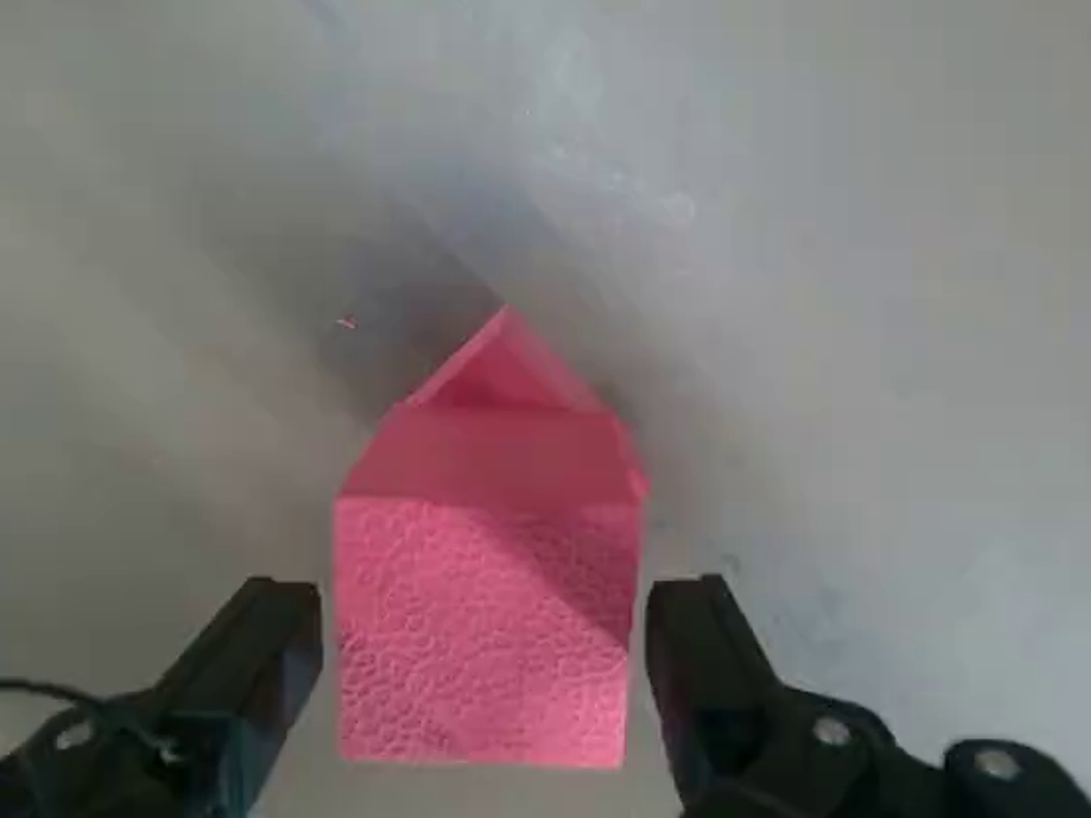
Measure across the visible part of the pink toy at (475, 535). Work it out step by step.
True size ~ 5.8 cm
Edge pixels: (334, 531), (638, 541)
Size in pixels = sqrt((638 - 334)**2 + (541 - 531)**2) = 304 px
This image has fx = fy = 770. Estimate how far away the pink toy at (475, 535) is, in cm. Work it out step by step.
Depth = focal length * true size / size in pixels = 770 * 5.8 / 304 = 14.7 cm
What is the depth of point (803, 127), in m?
0.248
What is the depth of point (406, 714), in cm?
15.3
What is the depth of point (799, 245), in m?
0.255
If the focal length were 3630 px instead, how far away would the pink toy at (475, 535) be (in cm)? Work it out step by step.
Depth = focal length * true size / size in pixels = 3630 * 5.8 / 304 = 69.3 cm
